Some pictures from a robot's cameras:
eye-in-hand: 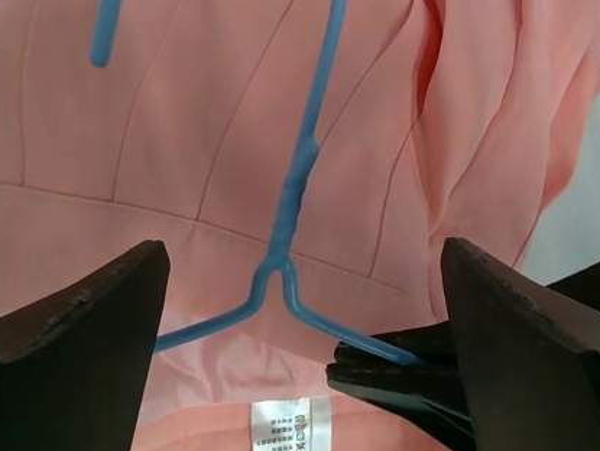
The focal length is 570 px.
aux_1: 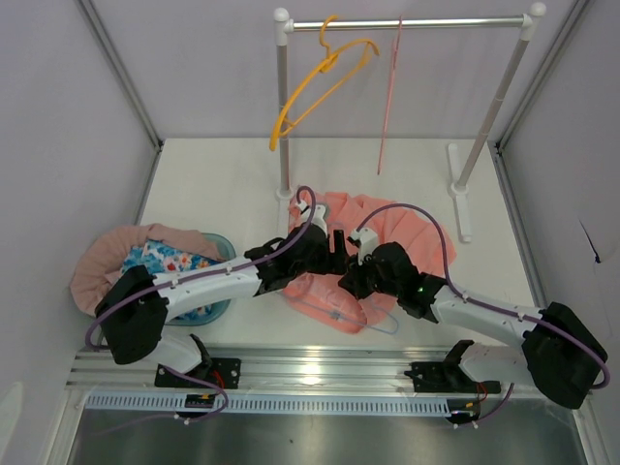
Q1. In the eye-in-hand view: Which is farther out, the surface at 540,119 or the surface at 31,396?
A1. surface at 540,119

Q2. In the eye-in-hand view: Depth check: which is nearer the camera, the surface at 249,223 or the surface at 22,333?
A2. surface at 22,333

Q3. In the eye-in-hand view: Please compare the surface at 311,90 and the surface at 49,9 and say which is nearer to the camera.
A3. surface at 49,9

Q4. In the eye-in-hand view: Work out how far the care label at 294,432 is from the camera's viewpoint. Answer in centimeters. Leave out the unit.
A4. 26.0

